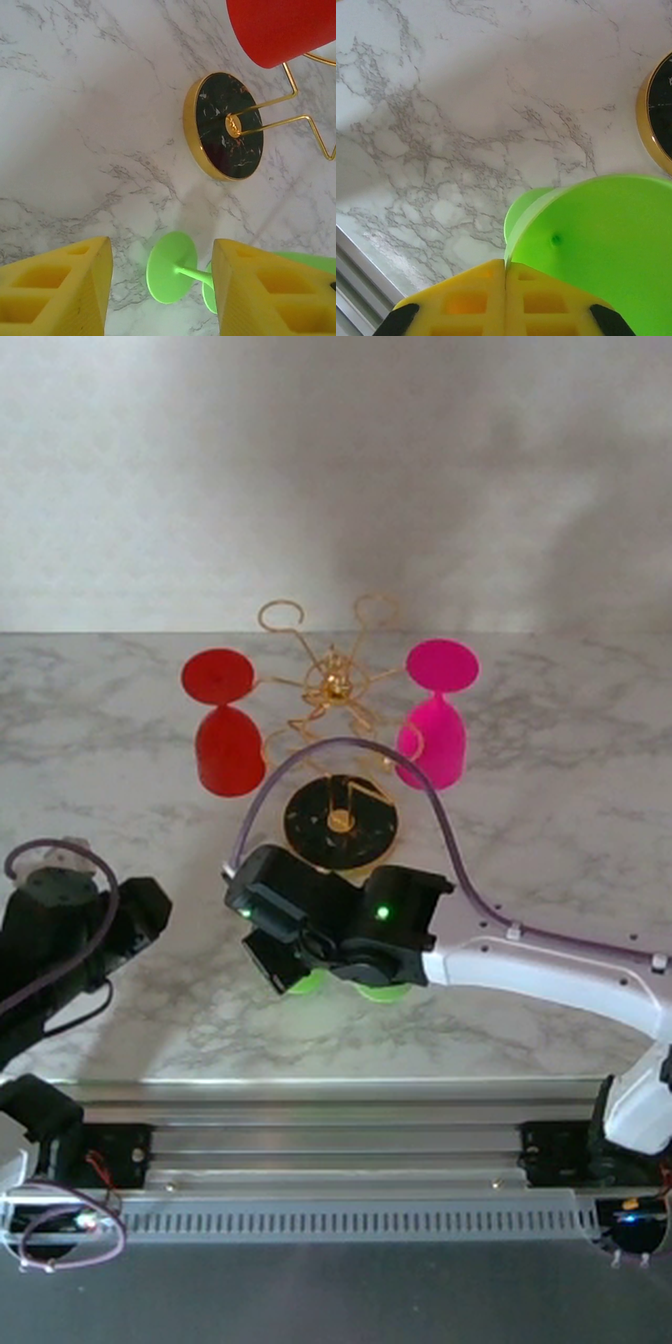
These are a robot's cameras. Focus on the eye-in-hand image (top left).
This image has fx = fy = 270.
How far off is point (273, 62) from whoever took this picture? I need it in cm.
21 cm
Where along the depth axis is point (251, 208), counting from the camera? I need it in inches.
17 in
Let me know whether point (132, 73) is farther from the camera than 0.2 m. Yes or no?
yes
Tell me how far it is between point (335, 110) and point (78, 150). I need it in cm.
70 cm
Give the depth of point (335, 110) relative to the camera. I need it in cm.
71 cm
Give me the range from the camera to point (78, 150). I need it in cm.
26 cm
